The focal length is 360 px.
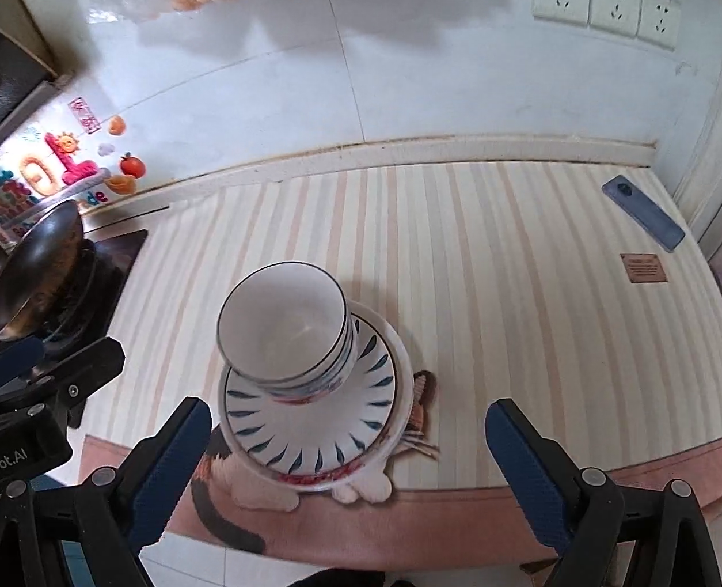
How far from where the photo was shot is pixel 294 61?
1.364 feet

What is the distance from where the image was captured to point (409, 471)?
1.041 ft

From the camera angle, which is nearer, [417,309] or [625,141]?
[417,309]

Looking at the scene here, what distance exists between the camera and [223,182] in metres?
0.60

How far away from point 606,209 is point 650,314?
0.607 ft

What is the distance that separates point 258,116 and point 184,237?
24.7 cm

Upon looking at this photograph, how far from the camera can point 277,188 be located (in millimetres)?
585

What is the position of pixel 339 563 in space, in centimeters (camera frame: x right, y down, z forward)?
(-1.8, 26.4, 27.5)

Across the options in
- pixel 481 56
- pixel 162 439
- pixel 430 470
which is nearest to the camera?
pixel 162 439

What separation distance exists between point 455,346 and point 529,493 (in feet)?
1.01

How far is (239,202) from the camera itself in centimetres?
58.7

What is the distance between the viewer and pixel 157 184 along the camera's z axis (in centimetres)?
60.5

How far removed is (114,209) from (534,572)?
1.46 meters

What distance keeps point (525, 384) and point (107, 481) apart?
37.1cm

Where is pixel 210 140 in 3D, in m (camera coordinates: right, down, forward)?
(-0.255, -0.263, 0.531)

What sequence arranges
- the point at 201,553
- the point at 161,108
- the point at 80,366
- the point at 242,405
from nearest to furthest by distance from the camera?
the point at 80,366 < the point at 242,405 < the point at 161,108 < the point at 201,553

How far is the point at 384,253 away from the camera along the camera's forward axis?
1.533 feet

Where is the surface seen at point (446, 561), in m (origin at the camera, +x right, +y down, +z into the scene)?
(0.084, 0.253, 0.260)

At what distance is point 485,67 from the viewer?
40.8 centimetres

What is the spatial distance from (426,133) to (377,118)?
0.269ft

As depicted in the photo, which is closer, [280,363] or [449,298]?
[280,363]

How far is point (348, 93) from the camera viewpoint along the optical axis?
0.46 meters

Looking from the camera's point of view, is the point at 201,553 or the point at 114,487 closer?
the point at 114,487
